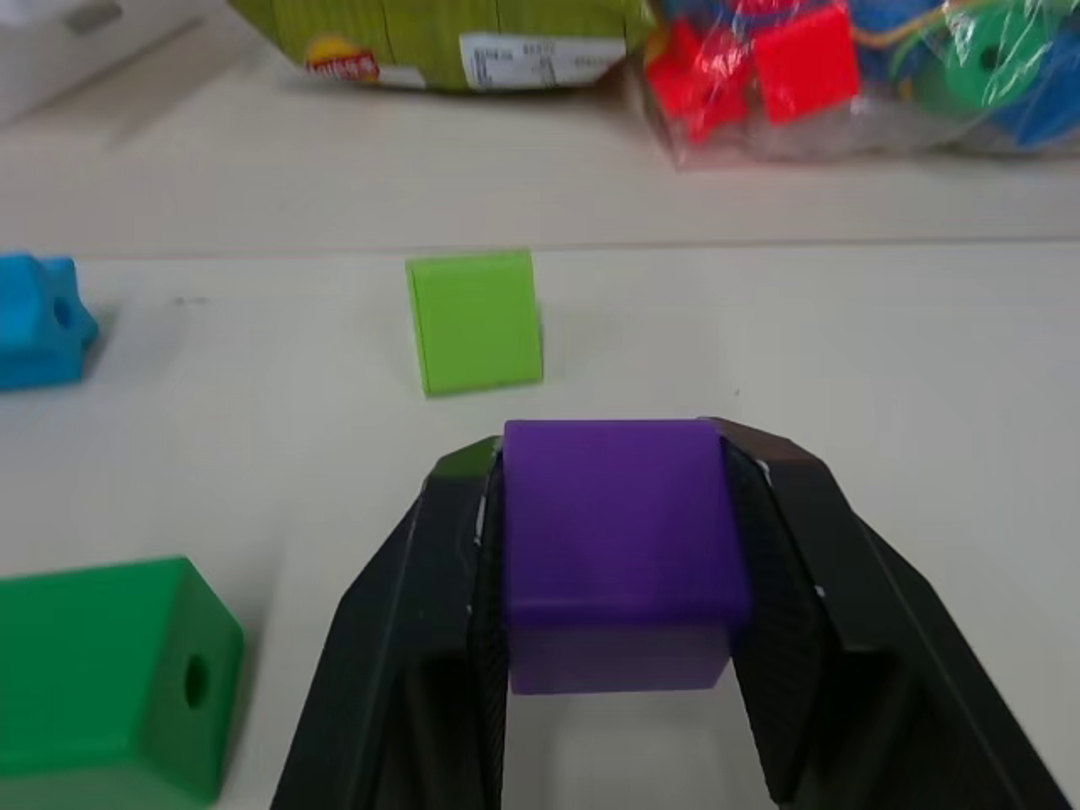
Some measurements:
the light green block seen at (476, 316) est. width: 0.029 meters
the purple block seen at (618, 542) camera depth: 0.076 meters
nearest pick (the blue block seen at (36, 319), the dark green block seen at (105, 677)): the dark green block
